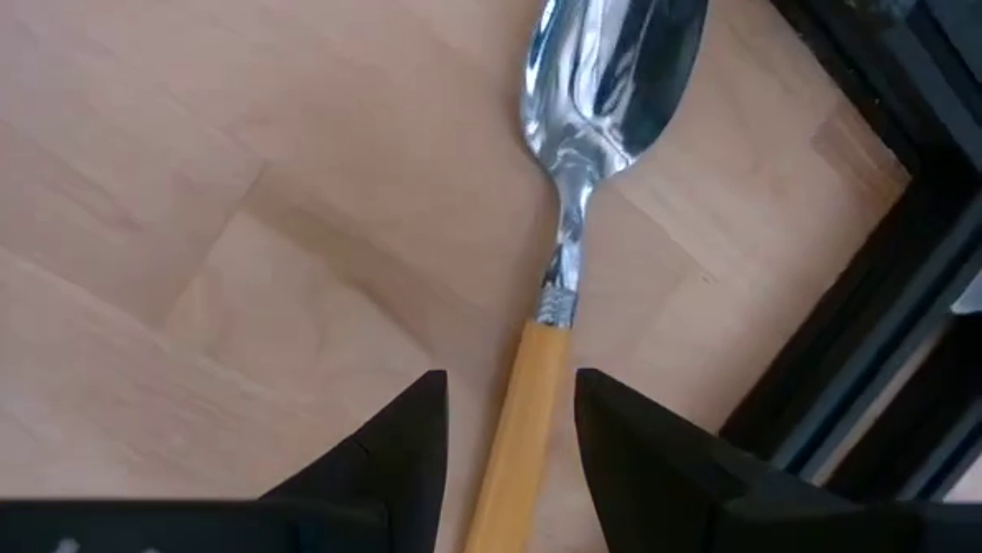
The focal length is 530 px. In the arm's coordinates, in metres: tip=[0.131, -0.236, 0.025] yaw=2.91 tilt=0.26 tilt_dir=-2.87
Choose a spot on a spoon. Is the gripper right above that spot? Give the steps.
Spoon: pixel (614, 46)
Spot straight below the gripper: (468, 337)
Offset right in the picture ≈ 0.034 m
Offset up in the picture ≈ 0.073 m
Picture right, in the arm's axes = (cos(yaw), sin(yaw)) = (cos(2.91), sin(2.91)) = (-0.973, 0.230)
Picture up, in the arm's axes = (-sin(yaw), cos(yaw)) = (-0.230, -0.973)
Move = offset right × picture right + offset up × picture up = 0.034 × (-0.973, 0.230) + 0.073 × (-0.230, -0.973) = (-0.050, -0.063) m
Goal = tip + move = (0.131, -0.236) + (-0.050, -0.063) = (0.081, -0.299) m
Length of the move = √((-0.050)² + (-0.063)²) = 0.080 m
Lined up (within 0.02 m)? 0.080 ≥ 0.02, so no
